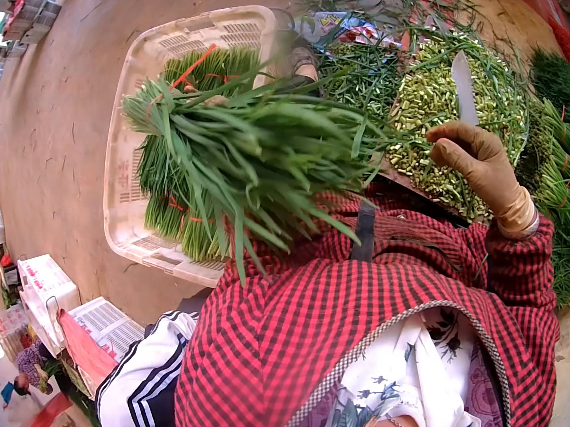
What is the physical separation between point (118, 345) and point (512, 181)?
1446 mm

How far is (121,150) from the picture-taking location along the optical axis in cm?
60.4

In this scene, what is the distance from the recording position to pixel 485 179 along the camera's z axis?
189 mm

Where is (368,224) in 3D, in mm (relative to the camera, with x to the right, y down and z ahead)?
(141, 18, 394)

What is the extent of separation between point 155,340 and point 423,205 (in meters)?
0.69

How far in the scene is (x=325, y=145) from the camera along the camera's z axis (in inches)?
8.43

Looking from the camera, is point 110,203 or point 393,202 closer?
point 393,202

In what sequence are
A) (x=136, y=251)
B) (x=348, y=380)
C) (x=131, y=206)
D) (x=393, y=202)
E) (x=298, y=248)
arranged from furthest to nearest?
(x=131, y=206) > (x=136, y=251) > (x=393, y=202) > (x=298, y=248) > (x=348, y=380)

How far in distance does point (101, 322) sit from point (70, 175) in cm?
101.2

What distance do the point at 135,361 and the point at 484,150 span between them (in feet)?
2.12

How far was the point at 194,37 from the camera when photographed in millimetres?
542

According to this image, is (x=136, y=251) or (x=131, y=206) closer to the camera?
(x=136, y=251)

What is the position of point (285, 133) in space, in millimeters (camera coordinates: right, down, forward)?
(0, -76, 223)

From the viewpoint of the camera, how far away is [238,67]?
612 millimetres

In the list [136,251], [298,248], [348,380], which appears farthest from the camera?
[136,251]

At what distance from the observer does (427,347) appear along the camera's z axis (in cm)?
16.1

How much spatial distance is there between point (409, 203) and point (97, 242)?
1597 millimetres

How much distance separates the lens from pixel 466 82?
33.7cm

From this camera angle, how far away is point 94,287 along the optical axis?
4.141ft

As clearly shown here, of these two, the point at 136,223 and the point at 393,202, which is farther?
the point at 136,223

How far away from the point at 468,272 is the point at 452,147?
0.20 m

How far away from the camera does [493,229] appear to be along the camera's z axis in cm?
23.3

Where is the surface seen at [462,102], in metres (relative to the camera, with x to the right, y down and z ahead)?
(0.360, -0.234, 0.360)
